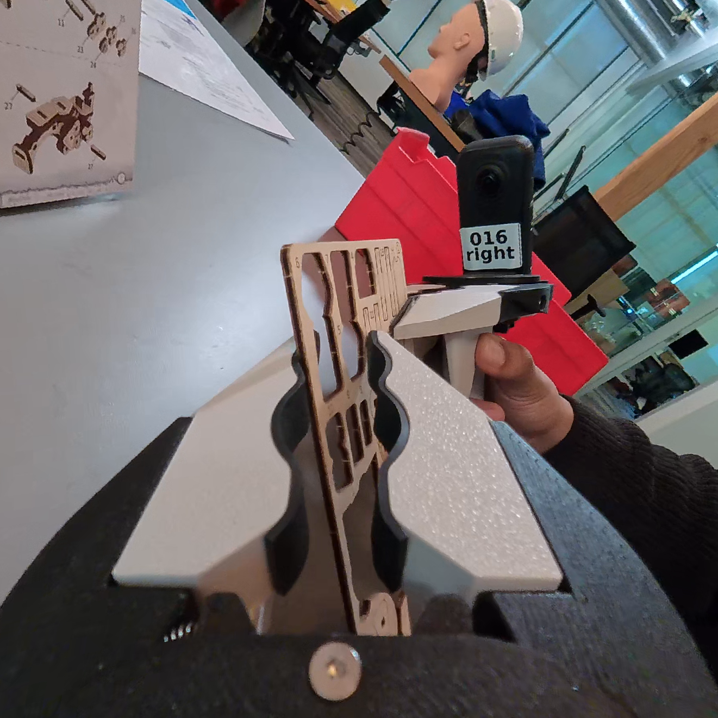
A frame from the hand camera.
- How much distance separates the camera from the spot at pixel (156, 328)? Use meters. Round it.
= 0.19
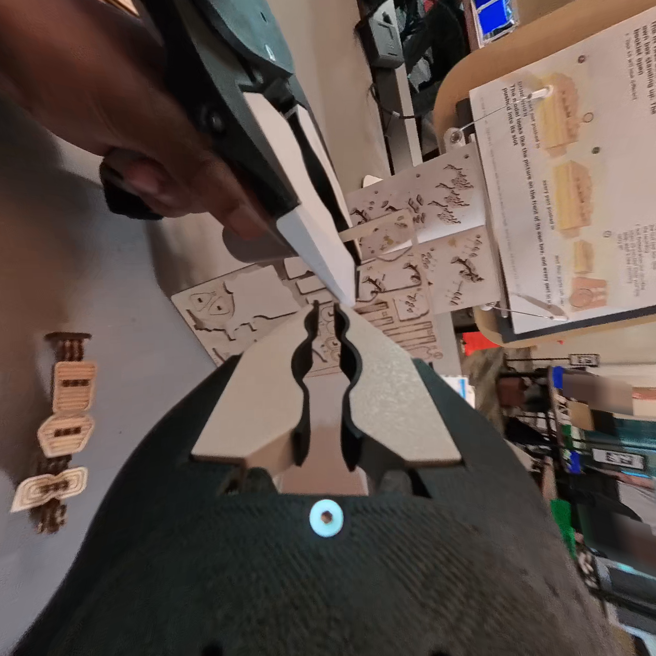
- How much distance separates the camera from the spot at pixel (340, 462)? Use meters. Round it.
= 0.31
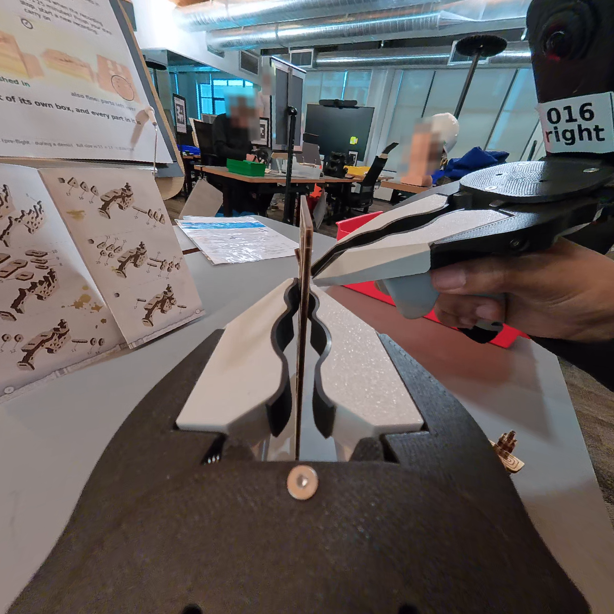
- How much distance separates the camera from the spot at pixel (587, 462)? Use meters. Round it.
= 0.21
